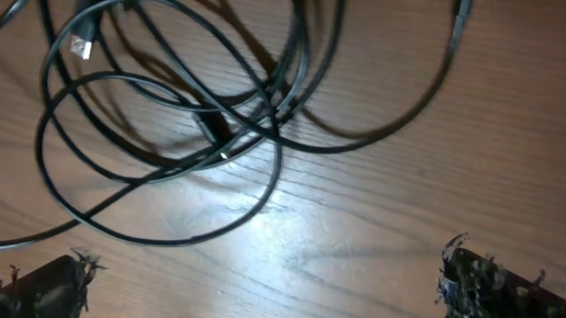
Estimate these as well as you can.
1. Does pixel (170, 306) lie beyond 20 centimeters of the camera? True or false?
True.
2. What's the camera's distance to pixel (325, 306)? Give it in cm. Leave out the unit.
28.5
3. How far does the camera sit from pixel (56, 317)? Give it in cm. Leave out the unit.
7.9
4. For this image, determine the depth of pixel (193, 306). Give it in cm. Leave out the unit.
30.5
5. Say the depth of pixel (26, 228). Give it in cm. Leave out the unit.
29.6
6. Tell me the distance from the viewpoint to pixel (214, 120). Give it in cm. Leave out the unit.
23.3
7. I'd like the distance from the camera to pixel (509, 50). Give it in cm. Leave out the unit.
19.7
